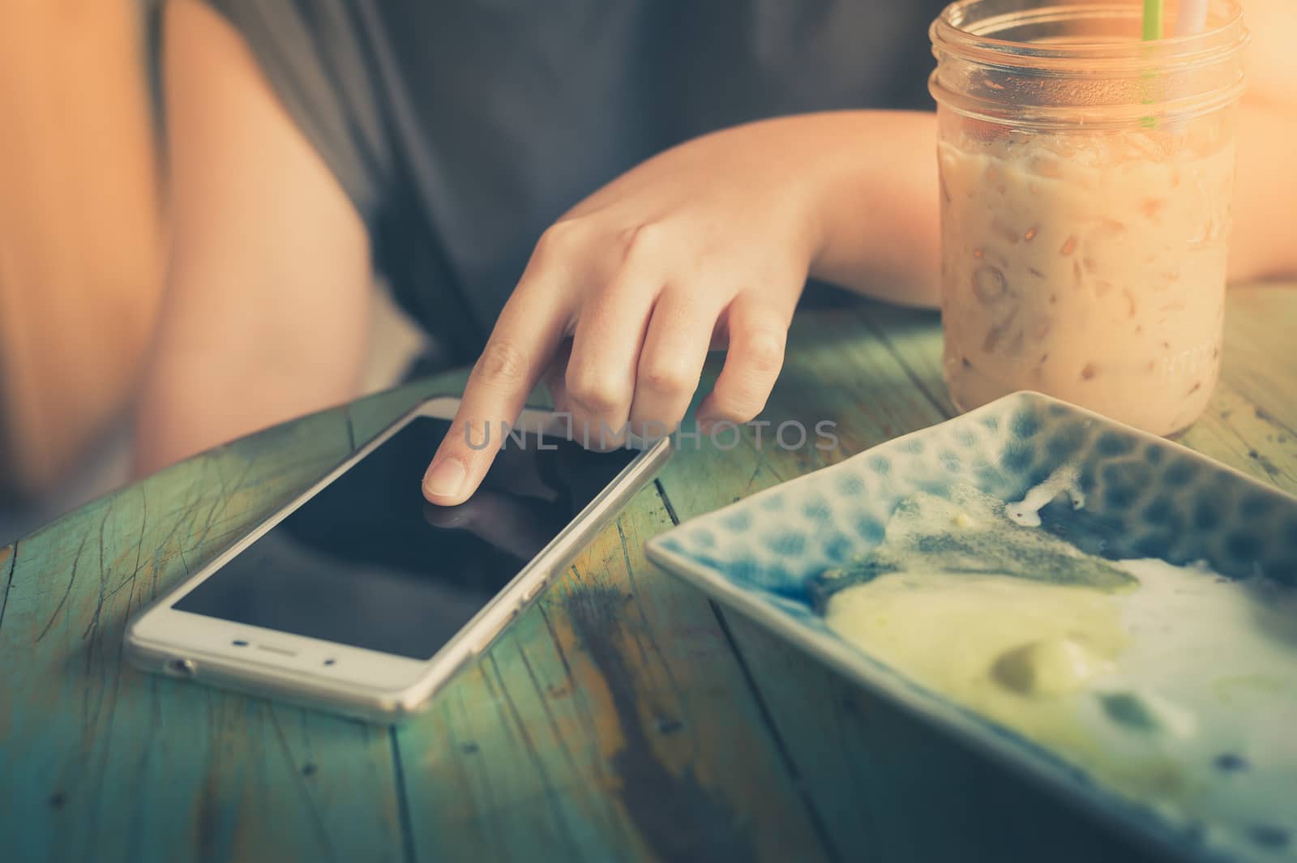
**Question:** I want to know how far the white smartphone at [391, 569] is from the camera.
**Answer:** about 13.5 in

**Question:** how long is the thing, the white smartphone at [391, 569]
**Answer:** about 5.5 in

